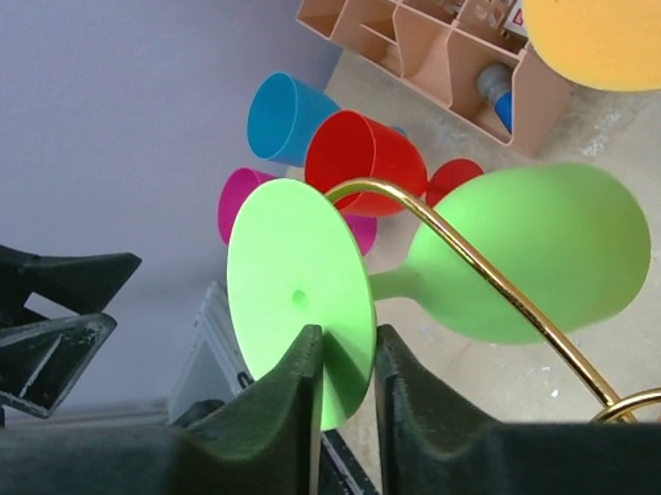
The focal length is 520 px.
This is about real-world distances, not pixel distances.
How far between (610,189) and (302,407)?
0.171 m

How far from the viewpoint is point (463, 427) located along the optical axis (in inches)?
2.92

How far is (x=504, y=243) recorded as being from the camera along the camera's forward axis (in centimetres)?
18.3

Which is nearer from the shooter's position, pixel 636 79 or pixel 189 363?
pixel 636 79

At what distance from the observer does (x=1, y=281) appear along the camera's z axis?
1.334 feet

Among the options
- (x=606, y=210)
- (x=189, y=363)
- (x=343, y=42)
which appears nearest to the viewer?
(x=606, y=210)

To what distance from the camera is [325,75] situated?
75.9 centimetres

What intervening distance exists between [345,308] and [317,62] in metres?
0.662

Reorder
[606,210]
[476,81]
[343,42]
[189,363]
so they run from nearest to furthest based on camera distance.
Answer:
[606,210]
[476,81]
[343,42]
[189,363]

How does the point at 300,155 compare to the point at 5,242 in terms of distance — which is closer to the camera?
the point at 300,155

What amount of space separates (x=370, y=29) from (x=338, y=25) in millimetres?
34

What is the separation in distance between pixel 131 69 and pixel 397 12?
1.059 feet

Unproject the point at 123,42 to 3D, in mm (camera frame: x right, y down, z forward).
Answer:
(-233, -231, 605)

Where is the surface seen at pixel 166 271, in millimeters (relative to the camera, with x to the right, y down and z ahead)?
(-252, 38, 811)

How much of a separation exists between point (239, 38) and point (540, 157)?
0.408 m

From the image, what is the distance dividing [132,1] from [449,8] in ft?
1.126

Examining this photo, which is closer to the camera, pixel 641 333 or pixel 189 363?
pixel 641 333

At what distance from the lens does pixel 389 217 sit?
599 mm

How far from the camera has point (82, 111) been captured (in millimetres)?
624

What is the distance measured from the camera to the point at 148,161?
27.49 inches

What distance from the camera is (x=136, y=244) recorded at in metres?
0.758

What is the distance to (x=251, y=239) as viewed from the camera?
0.170m

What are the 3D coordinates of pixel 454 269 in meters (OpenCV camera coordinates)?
(0.043, 0.008, 0.178)
